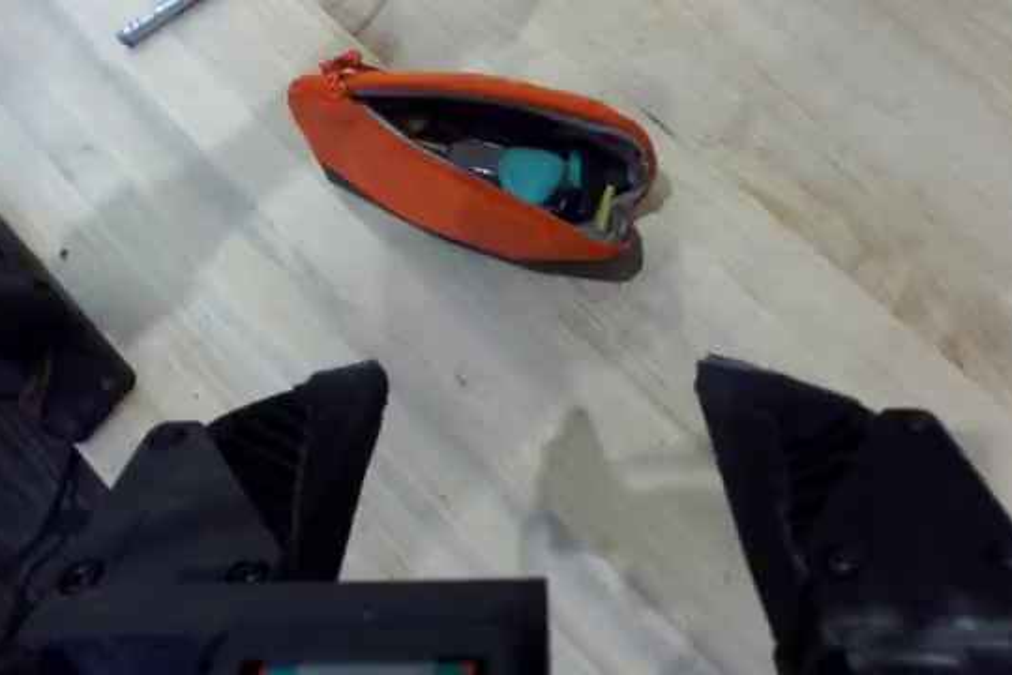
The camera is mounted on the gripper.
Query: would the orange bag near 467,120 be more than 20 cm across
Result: no
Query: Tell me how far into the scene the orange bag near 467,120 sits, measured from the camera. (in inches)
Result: 17.0 in
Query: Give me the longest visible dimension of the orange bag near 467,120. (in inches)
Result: 8.7 in
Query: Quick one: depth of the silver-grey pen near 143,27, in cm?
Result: 51.9 cm
